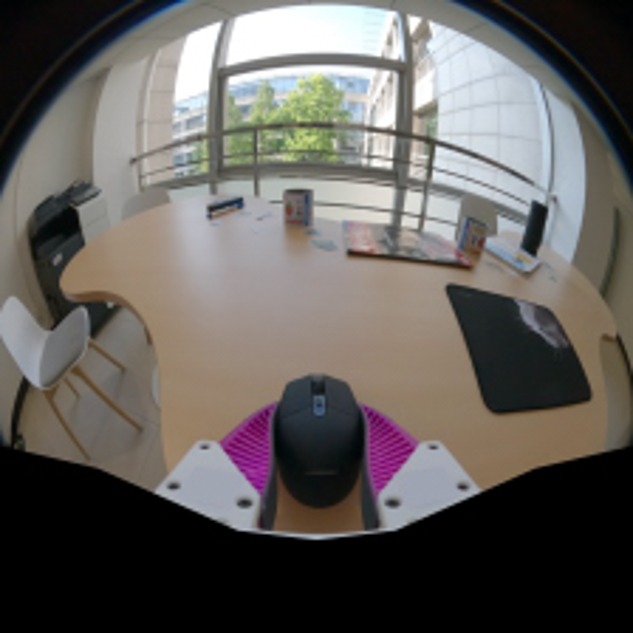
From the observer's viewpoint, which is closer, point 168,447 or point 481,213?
point 168,447

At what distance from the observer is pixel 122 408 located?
34.96 inches

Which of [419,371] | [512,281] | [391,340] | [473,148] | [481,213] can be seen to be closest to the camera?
[419,371]

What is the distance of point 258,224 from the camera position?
58.2 cm

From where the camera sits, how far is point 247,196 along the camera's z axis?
88.2 centimetres

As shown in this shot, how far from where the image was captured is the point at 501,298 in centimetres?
36.2

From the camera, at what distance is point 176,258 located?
43.7 cm

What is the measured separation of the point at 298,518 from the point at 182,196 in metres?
2.486

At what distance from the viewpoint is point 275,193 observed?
1.784m

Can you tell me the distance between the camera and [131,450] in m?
0.728

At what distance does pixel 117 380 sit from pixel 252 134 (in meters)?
1.907

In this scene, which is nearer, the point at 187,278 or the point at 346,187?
the point at 187,278

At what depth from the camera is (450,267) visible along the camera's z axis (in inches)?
17.44

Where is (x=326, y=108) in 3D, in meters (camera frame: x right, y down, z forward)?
(0.070, -1.525, 1.332)

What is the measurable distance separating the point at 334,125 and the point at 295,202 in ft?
4.640

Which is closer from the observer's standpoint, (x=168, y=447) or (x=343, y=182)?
(x=168, y=447)

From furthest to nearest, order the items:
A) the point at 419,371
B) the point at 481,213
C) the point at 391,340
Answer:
the point at 481,213 > the point at 391,340 > the point at 419,371

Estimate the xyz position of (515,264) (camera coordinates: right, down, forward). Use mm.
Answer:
(534, -138, 489)

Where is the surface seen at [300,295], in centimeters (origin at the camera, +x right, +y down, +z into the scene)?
(-2.2, -2.8, 34.2)

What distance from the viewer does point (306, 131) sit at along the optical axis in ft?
4.785

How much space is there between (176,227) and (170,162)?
1.851 metres

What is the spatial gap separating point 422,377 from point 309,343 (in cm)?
12.7

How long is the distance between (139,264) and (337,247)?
1.407ft
